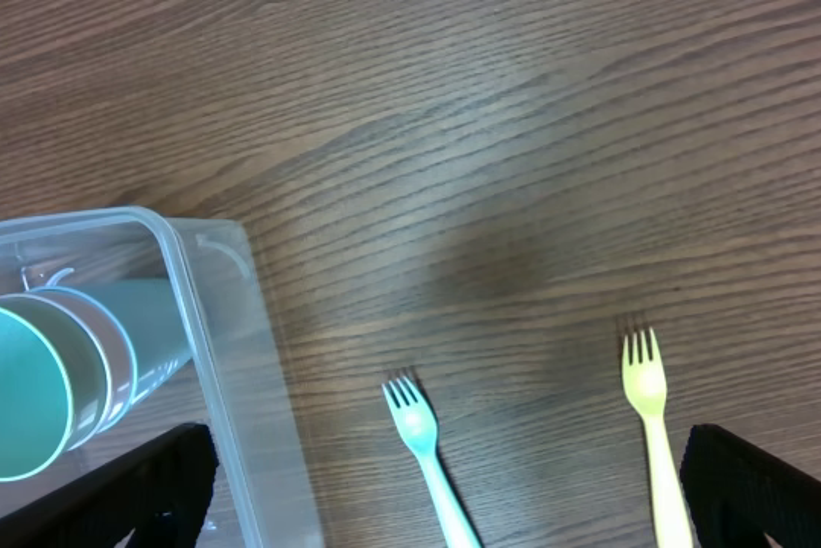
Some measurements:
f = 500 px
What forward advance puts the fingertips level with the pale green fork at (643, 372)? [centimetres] Estimated 17.8 centimetres.
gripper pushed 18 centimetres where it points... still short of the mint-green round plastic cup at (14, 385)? No.
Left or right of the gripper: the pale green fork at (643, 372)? Should be right.
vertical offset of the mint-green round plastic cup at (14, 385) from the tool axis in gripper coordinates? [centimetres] Go 6.1 centimetres down.
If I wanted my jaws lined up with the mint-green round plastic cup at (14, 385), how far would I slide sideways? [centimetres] 18.4 centimetres to the left or so.
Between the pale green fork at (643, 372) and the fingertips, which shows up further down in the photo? The fingertips are further down in the photo.
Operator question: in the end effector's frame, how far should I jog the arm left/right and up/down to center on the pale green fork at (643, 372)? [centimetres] Move 12.3 centimetres to the right and 11.0 centimetres down.
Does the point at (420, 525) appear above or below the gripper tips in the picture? The point at (420, 525) appears below the gripper tips in the picture.
